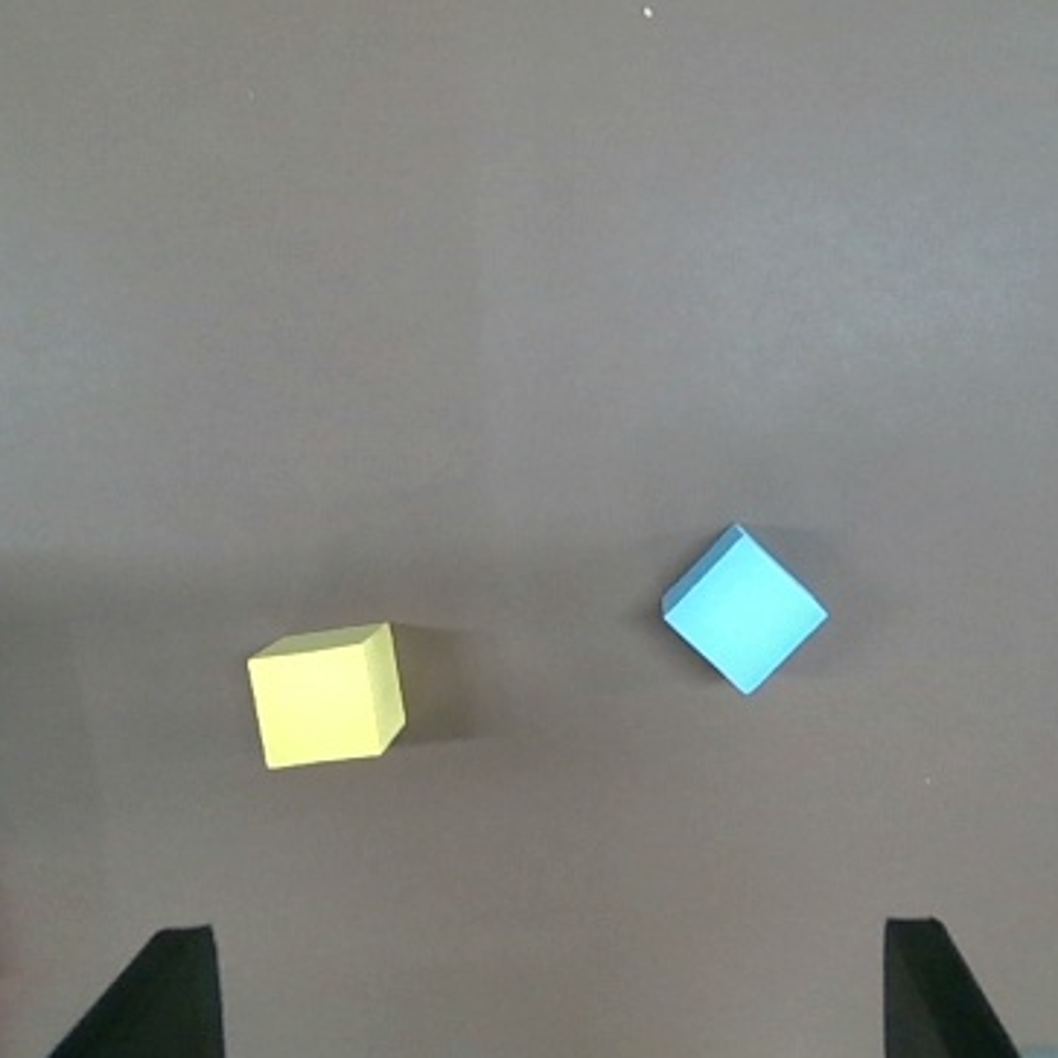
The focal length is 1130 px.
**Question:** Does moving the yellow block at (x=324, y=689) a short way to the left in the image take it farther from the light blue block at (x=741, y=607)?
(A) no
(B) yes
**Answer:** (B) yes

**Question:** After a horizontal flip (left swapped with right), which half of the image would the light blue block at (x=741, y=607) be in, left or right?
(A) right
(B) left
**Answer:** (B) left

